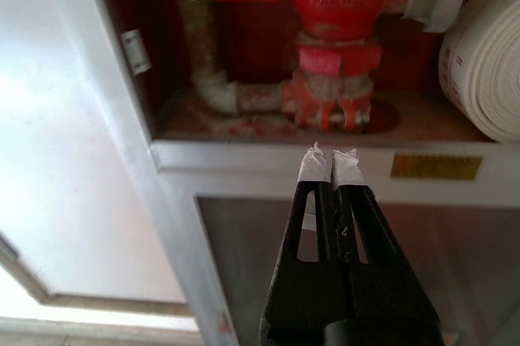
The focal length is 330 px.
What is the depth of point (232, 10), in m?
0.41
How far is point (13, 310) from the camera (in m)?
1.10
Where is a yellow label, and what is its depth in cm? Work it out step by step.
Position in the image: (435, 166)
Endpoints: (392, 165), (479, 168)
Span in the image = sqrt((479 - 392)^2 + (168 - 165)^2) = 87 px
Actual span: about 9.3 cm
Depth = focal length * actual span / span in the image = 330 * 9.3 / 87 = 35.3 cm
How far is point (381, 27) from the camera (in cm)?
42.3
